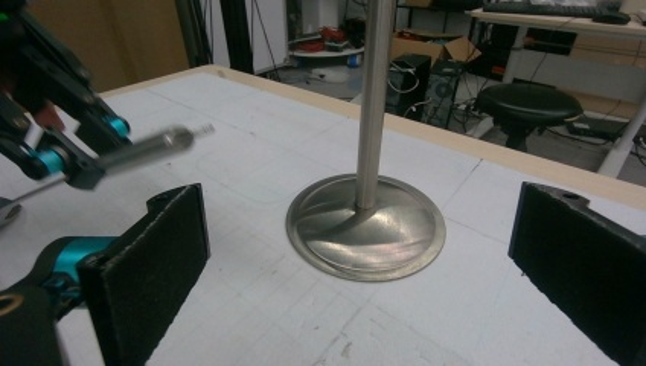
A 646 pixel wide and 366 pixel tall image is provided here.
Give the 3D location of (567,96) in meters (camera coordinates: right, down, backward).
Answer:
(0.826, -0.289, -1.107)

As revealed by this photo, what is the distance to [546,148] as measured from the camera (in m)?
1.723

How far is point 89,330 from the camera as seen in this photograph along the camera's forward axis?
0.738 ft

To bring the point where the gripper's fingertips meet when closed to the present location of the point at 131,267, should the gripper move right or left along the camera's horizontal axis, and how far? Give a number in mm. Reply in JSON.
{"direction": "left", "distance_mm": 45}

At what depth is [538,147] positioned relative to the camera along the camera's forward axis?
173.7 cm

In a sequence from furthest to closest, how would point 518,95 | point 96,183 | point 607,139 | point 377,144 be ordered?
point 607,139 → point 518,95 → point 377,144 → point 96,183

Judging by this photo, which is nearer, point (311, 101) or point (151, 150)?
point (151, 150)

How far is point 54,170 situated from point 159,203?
16.7cm

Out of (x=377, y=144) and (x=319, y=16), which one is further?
(x=319, y=16)

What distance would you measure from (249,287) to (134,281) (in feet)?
0.652

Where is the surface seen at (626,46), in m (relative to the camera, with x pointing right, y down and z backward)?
(1.548, -0.692, -1.679)

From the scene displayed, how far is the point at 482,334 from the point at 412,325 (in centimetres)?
4.5

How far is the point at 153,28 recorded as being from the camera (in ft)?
5.365

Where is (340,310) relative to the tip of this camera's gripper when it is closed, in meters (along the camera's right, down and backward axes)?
(0.004, 0.084, -0.123)

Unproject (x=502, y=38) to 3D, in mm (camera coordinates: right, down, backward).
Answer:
(1277, -1022, -2341)

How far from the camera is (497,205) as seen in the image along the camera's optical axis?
1.078ft

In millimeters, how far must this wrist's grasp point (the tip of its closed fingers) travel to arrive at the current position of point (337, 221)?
191

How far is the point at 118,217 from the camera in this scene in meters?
0.321

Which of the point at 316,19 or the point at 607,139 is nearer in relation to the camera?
the point at 607,139

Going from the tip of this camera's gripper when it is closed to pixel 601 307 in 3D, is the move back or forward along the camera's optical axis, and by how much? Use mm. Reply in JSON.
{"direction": "back", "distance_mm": 46}

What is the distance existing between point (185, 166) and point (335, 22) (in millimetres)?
3244

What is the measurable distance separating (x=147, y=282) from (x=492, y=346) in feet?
0.729

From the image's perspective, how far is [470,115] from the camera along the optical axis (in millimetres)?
2016

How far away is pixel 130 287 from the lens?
63 millimetres

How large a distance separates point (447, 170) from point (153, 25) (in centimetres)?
176.5

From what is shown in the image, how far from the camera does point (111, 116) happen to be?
238mm

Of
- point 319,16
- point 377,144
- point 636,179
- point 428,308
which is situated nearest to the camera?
point 428,308
